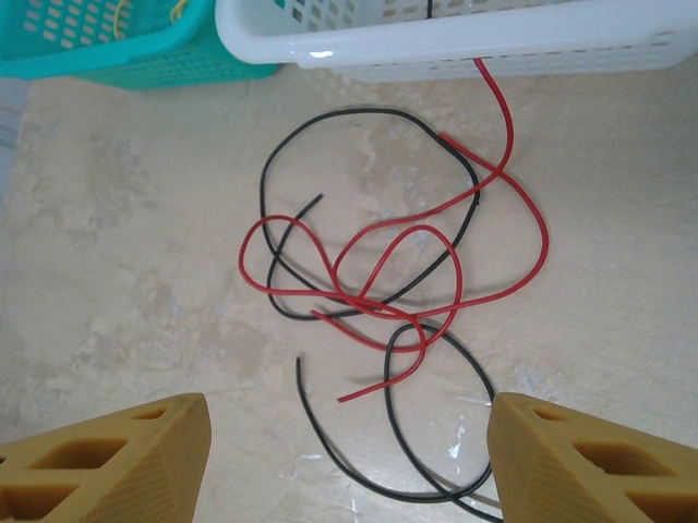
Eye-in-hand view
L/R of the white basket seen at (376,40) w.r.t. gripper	Right.
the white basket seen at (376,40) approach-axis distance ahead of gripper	5.4in.
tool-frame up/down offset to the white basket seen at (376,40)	2.9in up.
